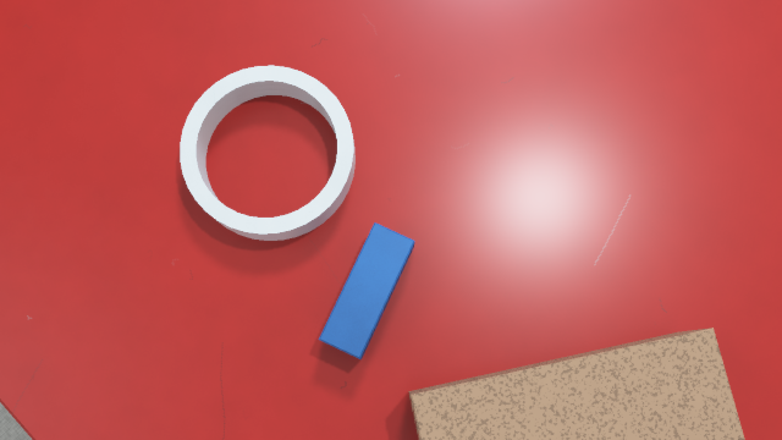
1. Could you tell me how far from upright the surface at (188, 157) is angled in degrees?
Approximately 90°
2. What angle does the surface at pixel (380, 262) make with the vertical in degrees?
Approximately 90°
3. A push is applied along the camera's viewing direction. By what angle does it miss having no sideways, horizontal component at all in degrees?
Approximately 10°
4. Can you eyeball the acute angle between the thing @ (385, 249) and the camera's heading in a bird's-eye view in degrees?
Approximately 25°
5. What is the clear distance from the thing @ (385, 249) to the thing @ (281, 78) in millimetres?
Approximately 24 mm
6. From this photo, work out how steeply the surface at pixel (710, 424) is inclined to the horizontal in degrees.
Approximately 0°
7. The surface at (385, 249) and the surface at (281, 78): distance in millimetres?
Approximately 110 mm
